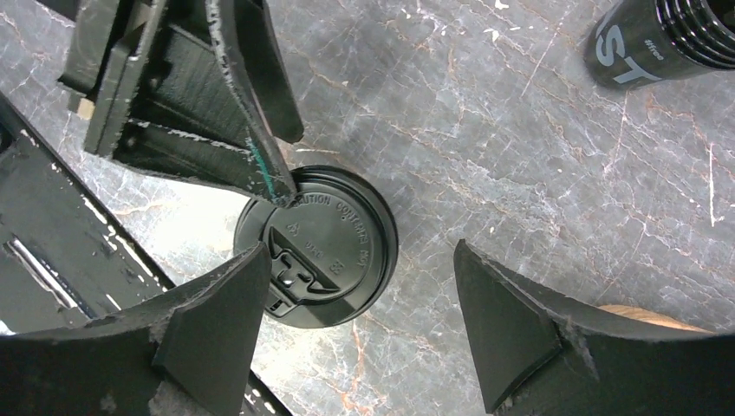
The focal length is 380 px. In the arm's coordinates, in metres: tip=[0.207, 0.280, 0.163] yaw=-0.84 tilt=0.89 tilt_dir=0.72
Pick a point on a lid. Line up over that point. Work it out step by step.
Lid: pixel (330, 237)
Going straight down, the gripper lands at: (360, 241)
Gap right in the picture ≈ -0.016 m
Gap up in the picture ≈ 0.002 m
Picture right, in the arm's axes = (cos(yaw), sin(yaw)) = (cos(-0.84), sin(-0.84)) = (0.667, -0.745)
Picture up, in the arm's axes = (-sin(yaw), cos(yaw)) = (0.745, 0.667)
Move = gap right × picture right + gap up × picture up = -0.016 × (0.667, -0.745) + 0.002 × (0.745, 0.667) = (-0.009, 0.013) m
Goal = tip + move = (0.207, 0.280) + (-0.009, 0.013) = (0.198, 0.293) m
Length of the move = √((-0.009)² + 0.013²) = 0.016 m
Lined up before moving (within 0.02 m)? 0.016 < 0.02, so yes
